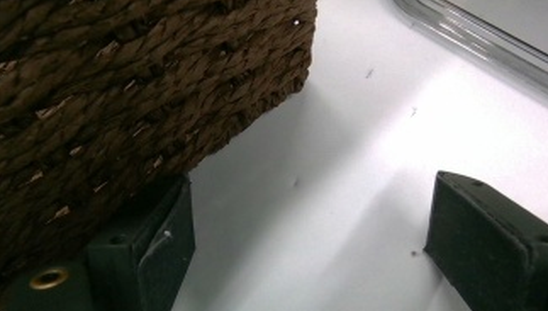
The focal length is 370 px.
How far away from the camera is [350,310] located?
0.305 feet

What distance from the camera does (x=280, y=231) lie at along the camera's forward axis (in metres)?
0.10

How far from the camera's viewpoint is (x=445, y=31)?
14.6 centimetres

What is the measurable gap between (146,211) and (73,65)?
3.0 cm

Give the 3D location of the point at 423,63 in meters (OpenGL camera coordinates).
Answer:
(0.056, 0.034, -0.140)

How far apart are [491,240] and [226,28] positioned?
73mm

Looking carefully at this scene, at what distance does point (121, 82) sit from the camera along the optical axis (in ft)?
0.26

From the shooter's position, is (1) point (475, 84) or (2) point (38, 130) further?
(1) point (475, 84)

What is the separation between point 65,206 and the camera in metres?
0.09

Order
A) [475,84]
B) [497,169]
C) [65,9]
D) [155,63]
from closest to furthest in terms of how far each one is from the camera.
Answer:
[65,9]
[155,63]
[497,169]
[475,84]

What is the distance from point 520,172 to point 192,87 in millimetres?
92

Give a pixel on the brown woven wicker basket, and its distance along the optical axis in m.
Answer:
(85,79), 0.072 m

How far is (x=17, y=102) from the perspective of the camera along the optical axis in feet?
0.22

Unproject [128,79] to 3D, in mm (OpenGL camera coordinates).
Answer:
(-31, 16, -79)

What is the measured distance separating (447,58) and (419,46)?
0.01 m

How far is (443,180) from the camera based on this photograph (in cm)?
8.2

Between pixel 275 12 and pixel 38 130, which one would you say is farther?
pixel 275 12

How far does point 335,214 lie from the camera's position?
4.22 inches
